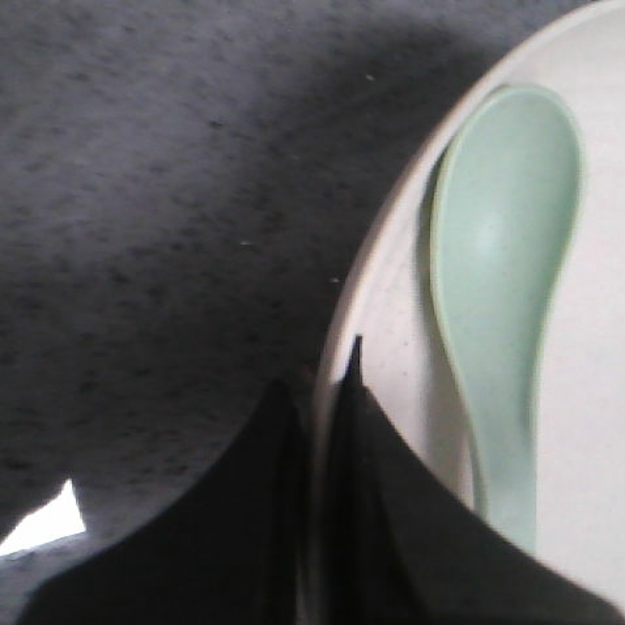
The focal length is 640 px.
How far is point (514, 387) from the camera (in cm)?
17.0
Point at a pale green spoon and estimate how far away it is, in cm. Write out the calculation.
Position in the image: (501, 275)
Opposite edges: (471, 457), (520, 86)
Span in the image = √((520 - 471)² + (457 - 86)²) = 374 px
Physical span ≈ 9.2 cm
Depth = focal length · physical span / span in the image = 640 · 9.2 / 374 = 15.7 cm
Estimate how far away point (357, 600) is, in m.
0.076
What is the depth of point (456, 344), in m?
0.159
